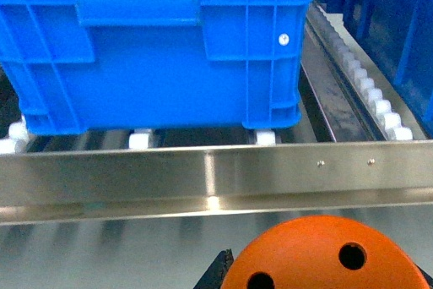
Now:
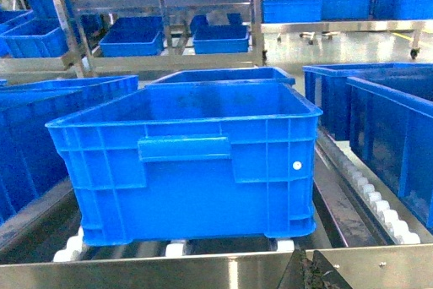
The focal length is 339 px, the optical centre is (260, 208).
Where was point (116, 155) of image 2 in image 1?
[47, 14]
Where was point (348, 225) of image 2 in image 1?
[337, 116]
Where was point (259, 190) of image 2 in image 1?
[237, 70]
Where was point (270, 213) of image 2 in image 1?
[249, 99]
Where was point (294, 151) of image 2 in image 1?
[282, 20]
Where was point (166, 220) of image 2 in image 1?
[126, 105]
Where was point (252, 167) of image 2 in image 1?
[228, 39]
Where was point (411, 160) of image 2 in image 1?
[415, 41]
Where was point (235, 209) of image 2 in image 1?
[207, 94]
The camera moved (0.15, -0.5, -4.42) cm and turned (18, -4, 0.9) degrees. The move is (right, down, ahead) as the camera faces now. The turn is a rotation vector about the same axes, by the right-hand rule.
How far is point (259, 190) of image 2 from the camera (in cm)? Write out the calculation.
Same point in image 1: (237, 70)
Lens distortion: small
Without the rotation = (237, 70) rotated by (-18, 4, -0.9) degrees = (260, 184)
Shift in y = 184 − 190 = -6 px, too small to triangulate
Depth by eye ≈ 41.1 cm
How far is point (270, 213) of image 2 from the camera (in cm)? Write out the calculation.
Same point in image 1: (249, 99)
Lens distortion: small
Without the rotation = (249, 99) rotated by (-18, 4, -0.9) degrees = (272, 209)
Shift in y = 209 − 213 = -4 px, too small to triangulate
Depth by eye ≈ 42.5 cm
